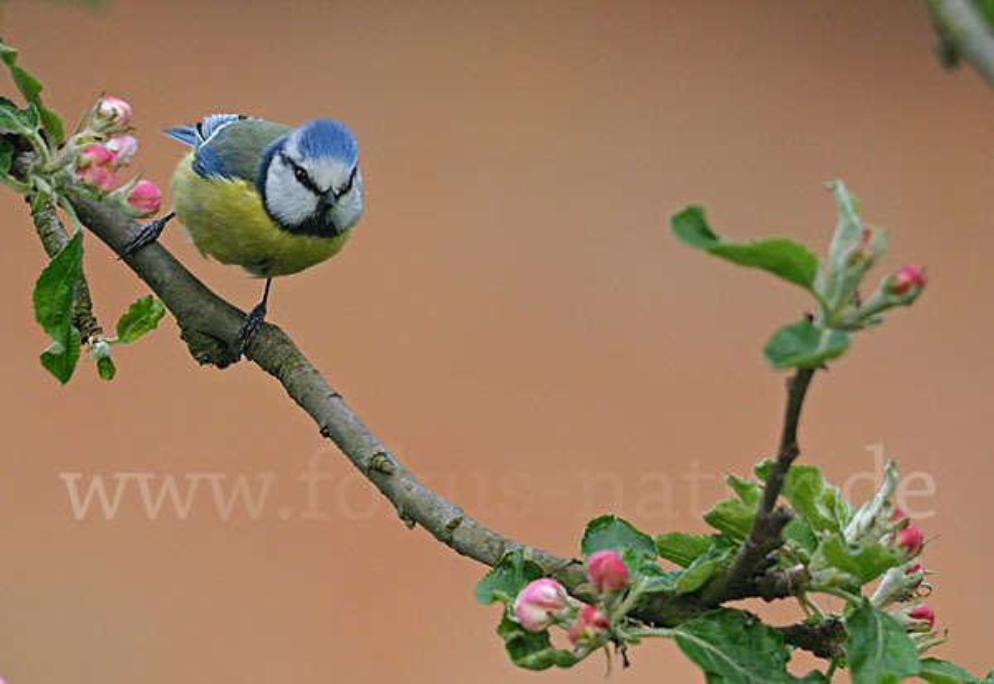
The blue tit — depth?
48.8 cm

